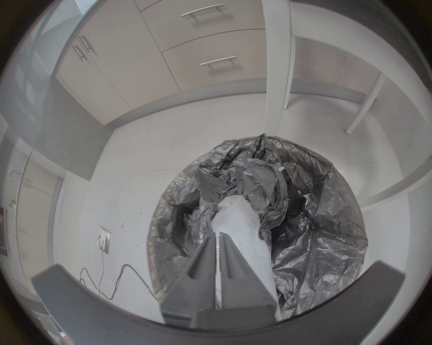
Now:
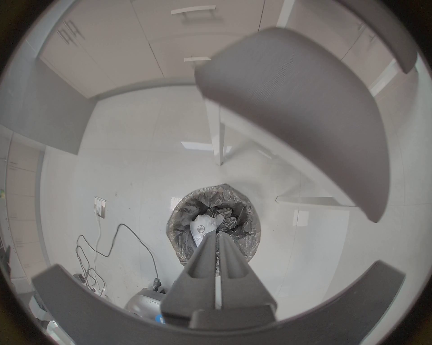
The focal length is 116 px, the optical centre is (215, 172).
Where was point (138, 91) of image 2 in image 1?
[154, 114]
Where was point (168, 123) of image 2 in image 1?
[188, 136]
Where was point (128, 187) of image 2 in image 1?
[137, 217]
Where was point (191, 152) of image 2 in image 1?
hidden
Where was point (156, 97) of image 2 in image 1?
[174, 115]
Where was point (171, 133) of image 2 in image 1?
[192, 146]
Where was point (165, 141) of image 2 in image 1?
[185, 156]
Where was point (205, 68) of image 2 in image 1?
moved
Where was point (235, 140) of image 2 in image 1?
hidden
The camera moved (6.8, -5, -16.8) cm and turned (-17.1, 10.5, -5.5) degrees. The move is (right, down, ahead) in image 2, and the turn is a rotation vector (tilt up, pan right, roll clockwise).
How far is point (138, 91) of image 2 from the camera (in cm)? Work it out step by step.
In image 1: (154, 114)
Lens distortion: too large to triangulate
Depth ≈ 63.5 cm
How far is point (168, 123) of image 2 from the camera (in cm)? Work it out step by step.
In image 1: (188, 136)
Lens distortion: too large to triangulate
Depth ≈ 58.3 cm
